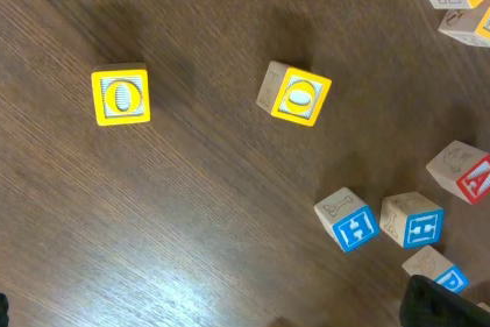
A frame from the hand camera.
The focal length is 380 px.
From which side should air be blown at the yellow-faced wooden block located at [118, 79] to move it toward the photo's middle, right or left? Left
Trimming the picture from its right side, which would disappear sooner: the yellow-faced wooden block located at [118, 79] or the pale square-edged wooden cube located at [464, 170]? The pale square-edged wooden cube
